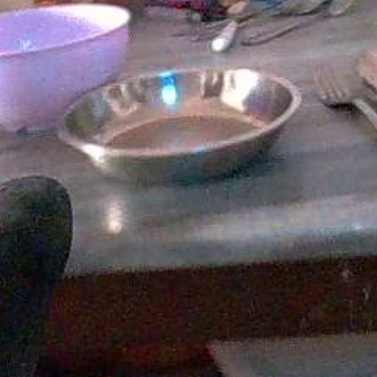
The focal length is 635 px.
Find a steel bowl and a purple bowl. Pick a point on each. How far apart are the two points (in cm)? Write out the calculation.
Steel bowl: at (179, 121), depth ≈ 39.0 cm
Purple bowl: at (19, 61), depth ≈ 38.1 cm
Difference across the image ≈ 10.2 cm
Depth difference = 39.0 − 38.1 = 0.9 cm
Straight-line distance = √(difference across the image² + depth difference²) = √(10.2² + 0.9²) = 10.2 cm
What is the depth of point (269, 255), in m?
0.297
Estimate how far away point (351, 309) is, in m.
0.311
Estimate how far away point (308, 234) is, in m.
0.292
